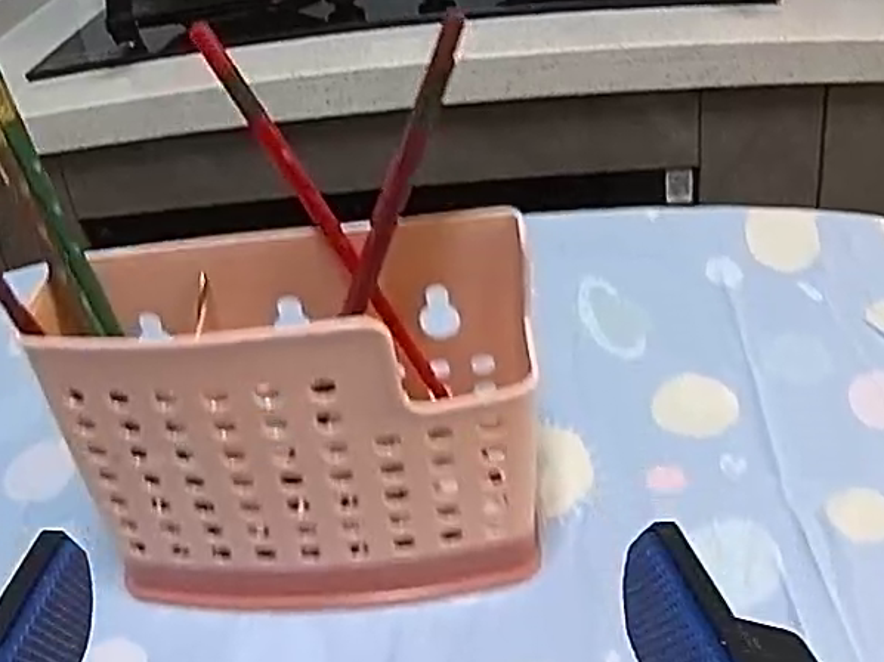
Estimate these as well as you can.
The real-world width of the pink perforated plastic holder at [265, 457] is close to 178 mm.
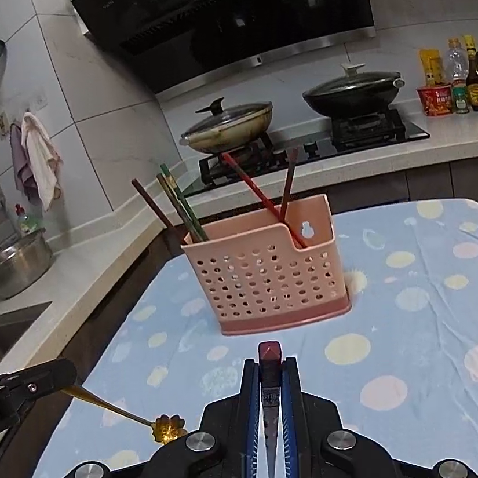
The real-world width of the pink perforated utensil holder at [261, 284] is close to 179 mm.
